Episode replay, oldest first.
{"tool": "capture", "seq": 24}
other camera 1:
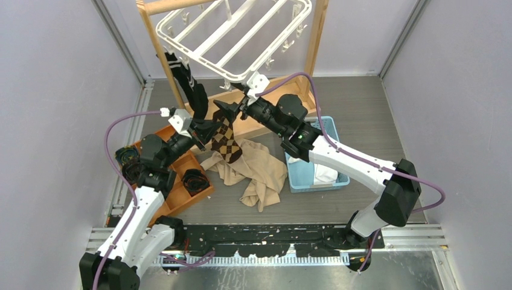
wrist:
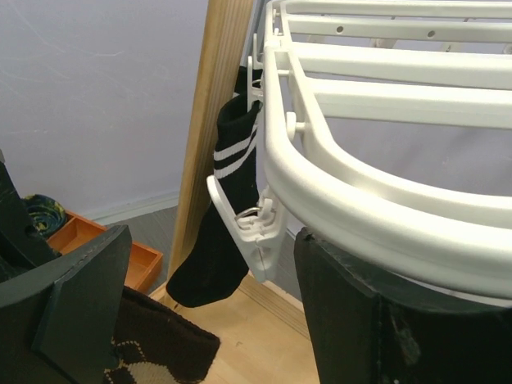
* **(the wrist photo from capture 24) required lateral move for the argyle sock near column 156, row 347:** left
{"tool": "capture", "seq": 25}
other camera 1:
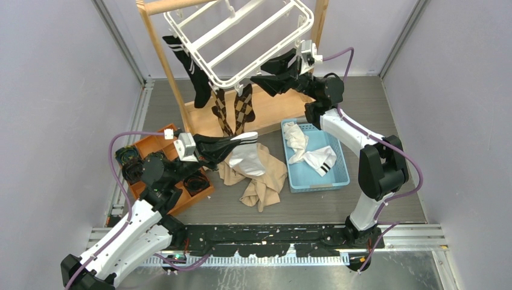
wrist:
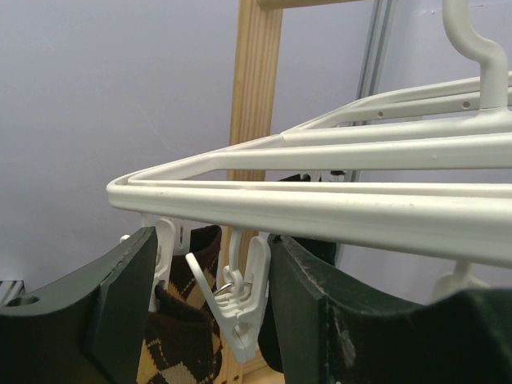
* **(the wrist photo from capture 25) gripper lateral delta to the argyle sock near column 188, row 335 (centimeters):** left: 1.2
